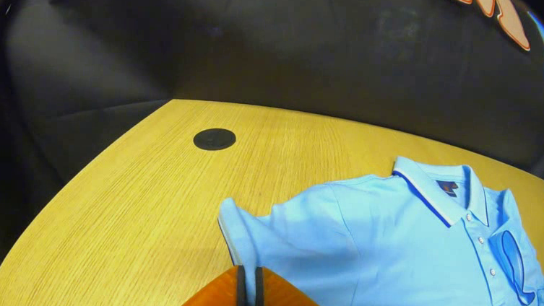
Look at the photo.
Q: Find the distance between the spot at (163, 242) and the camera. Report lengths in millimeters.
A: 146 mm or so.
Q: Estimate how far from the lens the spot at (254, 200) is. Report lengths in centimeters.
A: About 20.1 cm from the camera.
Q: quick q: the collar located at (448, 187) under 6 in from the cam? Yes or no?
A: no
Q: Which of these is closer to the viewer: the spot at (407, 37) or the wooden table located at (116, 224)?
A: The wooden table located at (116, 224) sits closer.
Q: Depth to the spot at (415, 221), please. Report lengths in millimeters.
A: 185 mm, roughly.
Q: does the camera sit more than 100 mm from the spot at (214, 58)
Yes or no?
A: yes
